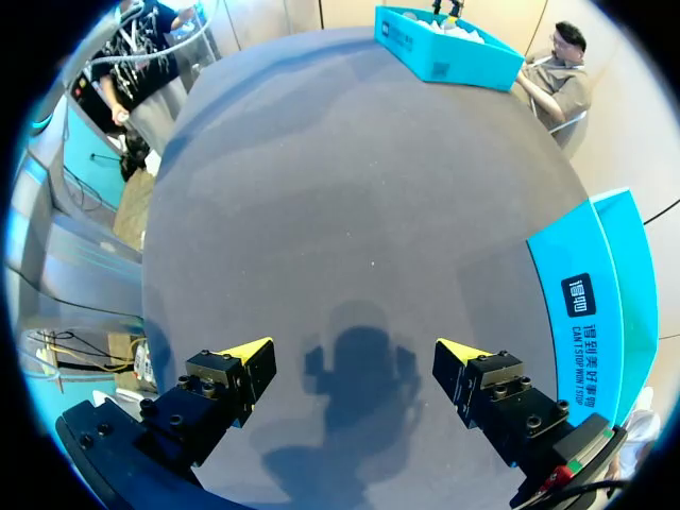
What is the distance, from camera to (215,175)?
0.31 meters

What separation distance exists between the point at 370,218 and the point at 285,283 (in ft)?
0.44

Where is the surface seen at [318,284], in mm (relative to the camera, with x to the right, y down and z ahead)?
(-44, 27, 263)

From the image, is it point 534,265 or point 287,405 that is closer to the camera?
point 287,405

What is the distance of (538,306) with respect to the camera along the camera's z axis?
0.809 ft

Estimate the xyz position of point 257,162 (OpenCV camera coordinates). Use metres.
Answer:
(-0.159, -0.162, 0.315)

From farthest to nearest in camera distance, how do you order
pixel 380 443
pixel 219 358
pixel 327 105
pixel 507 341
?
pixel 327 105
pixel 507 341
pixel 380 443
pixel 219 358

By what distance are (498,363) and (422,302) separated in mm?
191

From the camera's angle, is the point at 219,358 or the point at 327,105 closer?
the point at 219,358

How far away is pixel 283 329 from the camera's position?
0.25 metres

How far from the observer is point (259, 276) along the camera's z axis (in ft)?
0.87

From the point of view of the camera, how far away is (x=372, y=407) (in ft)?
0.73

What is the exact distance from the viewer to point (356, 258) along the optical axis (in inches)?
10.63

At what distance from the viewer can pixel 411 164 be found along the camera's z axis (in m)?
0.31

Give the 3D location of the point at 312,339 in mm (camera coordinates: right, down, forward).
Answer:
(-49, 91, 246)

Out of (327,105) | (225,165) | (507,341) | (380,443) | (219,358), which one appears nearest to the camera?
(219,358)

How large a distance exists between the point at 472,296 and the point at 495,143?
305 millimetres

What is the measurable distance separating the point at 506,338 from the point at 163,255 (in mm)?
543

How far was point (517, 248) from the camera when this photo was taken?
0.27 meters

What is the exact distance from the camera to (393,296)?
25.7cm

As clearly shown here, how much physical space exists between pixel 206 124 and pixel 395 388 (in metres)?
0.62

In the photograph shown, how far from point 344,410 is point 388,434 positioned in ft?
0.21

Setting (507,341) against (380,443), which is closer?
(380,443)
